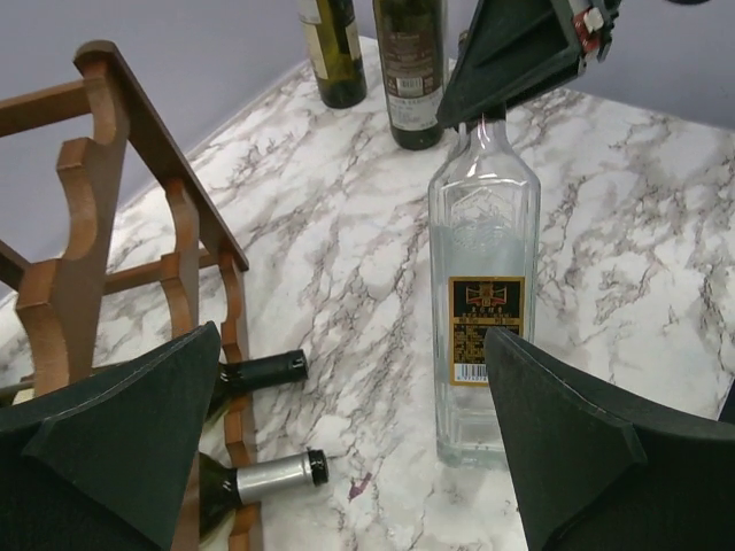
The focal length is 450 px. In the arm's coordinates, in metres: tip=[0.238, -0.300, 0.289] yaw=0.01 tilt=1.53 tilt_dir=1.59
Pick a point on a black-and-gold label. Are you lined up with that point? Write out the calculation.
Black-and-gold label: pixel (484, 303)
Where the gripper would land if it went straight down: (411, 505)
Offset right in the image ≈ 0.061 m
Offset up in the image ≈ 0.078 m
Image right, in the arm's axes = (cos(yaw), sin(yaw)) = (cos(0.01), sin(0.01)) = (1.000, 0.010)
Image up, in the arm's axes = (-sin(yaw), cos(yaw)) = (-0.010, 1.000)
Move = offset right · image right + offset up · image up = 0.061 · (1.000, 0.010) + 0.078 · (-0.010, 1.000) = (0.060, 0.079) m
Goal = tip + move = (0.238, -0.300) + (0.060, 0.079) = (0.298, -0.221) m
Distance to move = √(0.060² + 0.079²) = 0.099 m
Lined up (within 0.02 m)? 0.099 ≥ 0.02, so no
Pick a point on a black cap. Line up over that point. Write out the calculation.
Black cap: pixel (317, 459)
Where the gripper would land if it went straight down: (411, 505)
Offset right in the image ≈ -0.071 m
Offset up in the image ≈ 0.028 m
Image right, in the arm's axes = (cos(yaw), sin(yaw)) = (cos(0.01), sin(0.01)) = (1.000, 0.010)
Image up, in the arm's axes = (-sin(yaw), cos(yaw)) = (-0.010, 1.000)
Move = offset right · image right + offset up · image up = -0.071 · (1.000, 0.010) + 0.028 · (-0.010, 1.000) = (-0.071, 0.027) m
Goal = tip + move = (0.238, -0.300) + (-0.071, 0.027) = (0.167, -0.273) m
Distance to move = √((-0.071)² + 0.027²) = 0.076 m
Lined up before the move (within 0.02 m)? 0.076 ≥ 0.02, so no
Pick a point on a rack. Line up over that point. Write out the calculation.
Rack: pixel (57, 309)
Where the gripper would land if it went straight down: (411, 505)
Offset right in the image ≈ -0.139 m
Offset up in the image ≈ 0.036 m
Image right, in the arm's axes = (cos(yaw), sin(yaw)) = (cos(0.01), sin(0.01)) = (1.000, 0.010)
Image up, in the arm's axes = (-sin(yaw), cos(yaw)) = (-0.010, 1.000)
Move = offset right · image right + offset up · image up = -0.139 · (1.000, 0.010) + 0.036 · (-0.010, 1.000) = (-0.139, 0.035) m
Goal = tip + move = (0.238, -0.300) + (-0.139, 0.035) = (0.099, -0.265) m
Distance to move = √((-0.139)² + 0.035²) = 0.143 m
Lined up before the move (within 0.02 m)? 0.143 ≥ 0.02, so no
